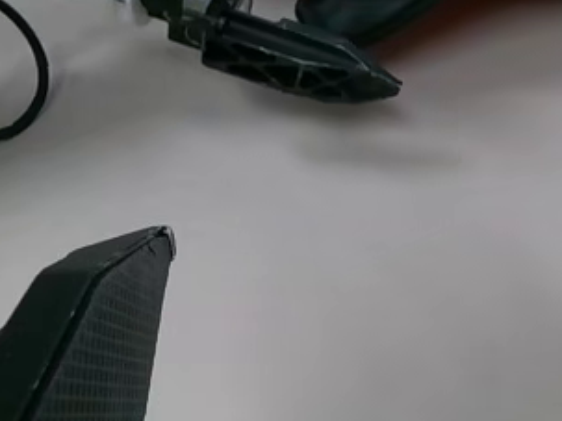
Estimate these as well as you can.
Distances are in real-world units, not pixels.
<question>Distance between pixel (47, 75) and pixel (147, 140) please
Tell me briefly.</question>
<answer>Around 2.3 in, point to point.</answer>
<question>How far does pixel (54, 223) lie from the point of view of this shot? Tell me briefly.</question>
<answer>Approximately 11.9 in.</answer>
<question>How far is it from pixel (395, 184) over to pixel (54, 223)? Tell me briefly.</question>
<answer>5.6 in or so.</answer>
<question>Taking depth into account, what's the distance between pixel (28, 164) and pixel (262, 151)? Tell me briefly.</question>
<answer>4.1 in or so.</answer>
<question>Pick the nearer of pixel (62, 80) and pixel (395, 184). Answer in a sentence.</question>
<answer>Pixel (395, 184) is in front.</answer>
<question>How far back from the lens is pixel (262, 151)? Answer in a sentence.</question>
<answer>I'd estimate 12.8 in.</answer>
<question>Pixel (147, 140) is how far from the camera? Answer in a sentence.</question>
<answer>I'd estimate 13.2 in.</answer>
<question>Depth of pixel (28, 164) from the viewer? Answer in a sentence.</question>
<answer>It's about 12.9 in away.</answer>
